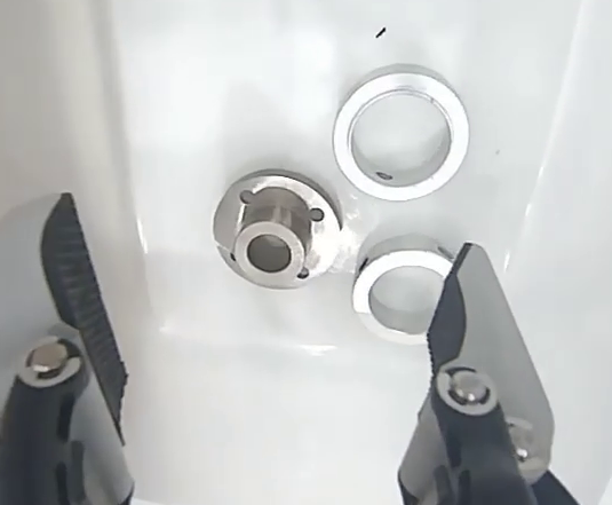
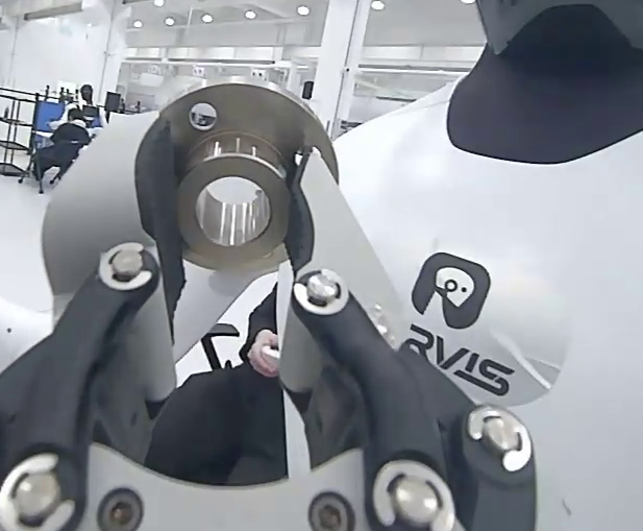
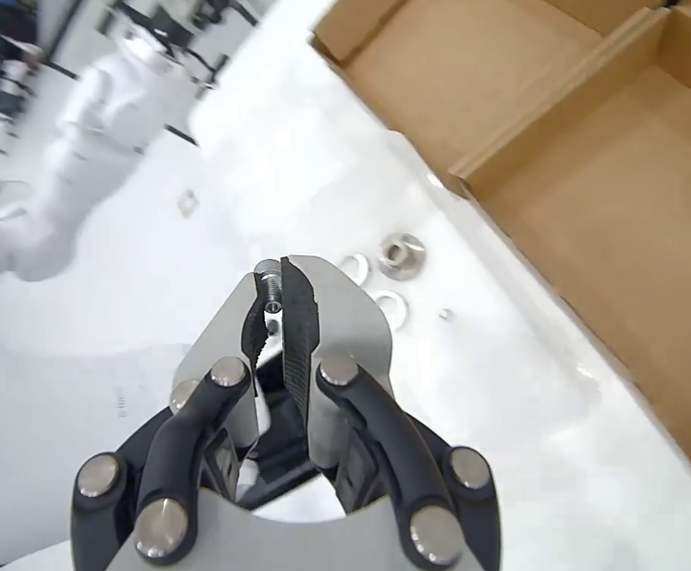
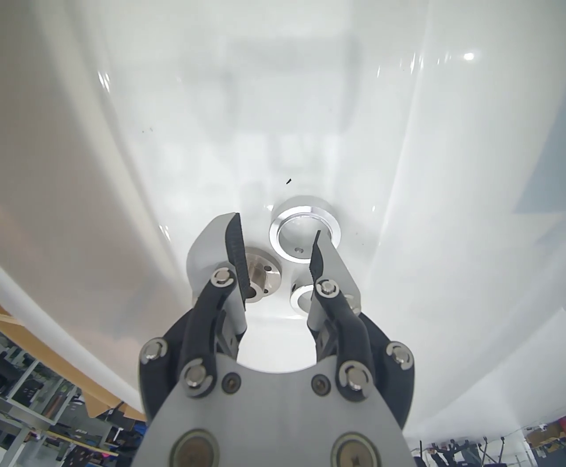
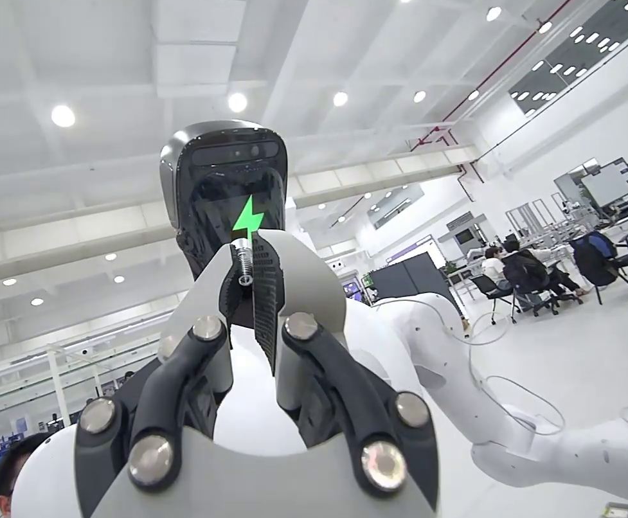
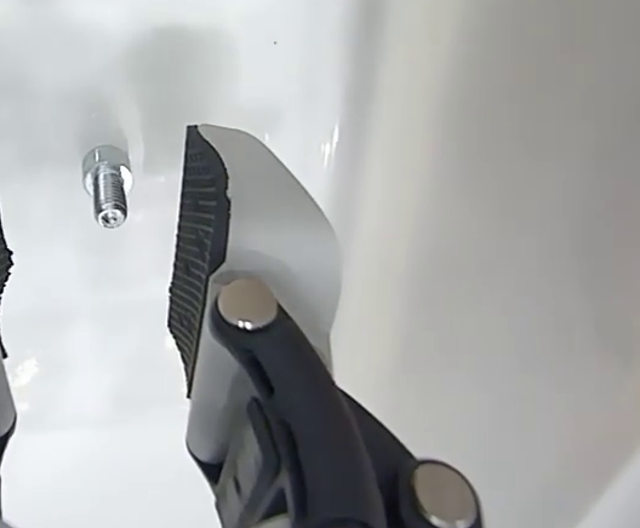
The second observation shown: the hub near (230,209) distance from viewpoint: 13.5 cm.
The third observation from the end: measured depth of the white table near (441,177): 12.8 cm.
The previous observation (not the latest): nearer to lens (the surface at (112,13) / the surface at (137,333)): The surface at (112,13).
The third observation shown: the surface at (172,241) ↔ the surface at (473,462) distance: 204.1 cm.
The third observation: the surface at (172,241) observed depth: 185.3 cm.
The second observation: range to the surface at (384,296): 10.0 cm.
